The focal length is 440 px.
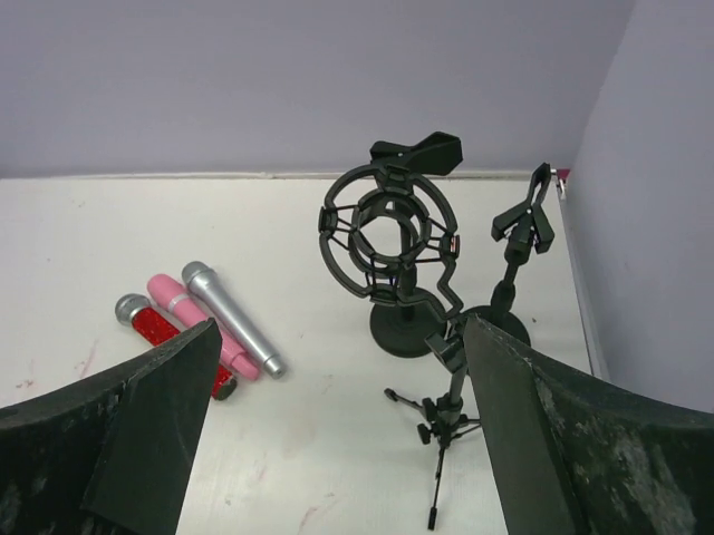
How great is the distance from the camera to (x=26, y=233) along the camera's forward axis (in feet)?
2.671

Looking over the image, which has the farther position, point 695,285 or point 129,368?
point 695,285

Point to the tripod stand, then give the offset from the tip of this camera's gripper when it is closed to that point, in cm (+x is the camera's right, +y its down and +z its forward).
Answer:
(446, 418), offset (9.6, 13.5, 30.6)

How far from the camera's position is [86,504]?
7.6 centimetres

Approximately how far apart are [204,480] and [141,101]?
2.000ft

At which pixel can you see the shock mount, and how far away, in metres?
(385, 240), 0.720 metres

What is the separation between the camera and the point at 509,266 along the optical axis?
44.1 cm

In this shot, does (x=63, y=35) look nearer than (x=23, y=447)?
No

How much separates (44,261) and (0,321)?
121mm

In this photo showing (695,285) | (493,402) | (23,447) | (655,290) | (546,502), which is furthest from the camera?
(655,290)

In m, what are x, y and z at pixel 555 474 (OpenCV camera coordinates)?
(0.037, 0.038, 0.082)

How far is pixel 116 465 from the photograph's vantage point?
3.35 inches

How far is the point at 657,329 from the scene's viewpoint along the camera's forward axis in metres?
0.488

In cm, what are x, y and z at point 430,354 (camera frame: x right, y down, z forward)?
(9.6, 11.7, 60.3)

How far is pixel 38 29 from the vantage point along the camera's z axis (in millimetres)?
645

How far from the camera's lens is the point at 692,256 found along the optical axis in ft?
1.412

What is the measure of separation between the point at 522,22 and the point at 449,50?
0.101 m

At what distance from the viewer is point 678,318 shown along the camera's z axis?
449mm

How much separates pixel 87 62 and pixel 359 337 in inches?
23.85
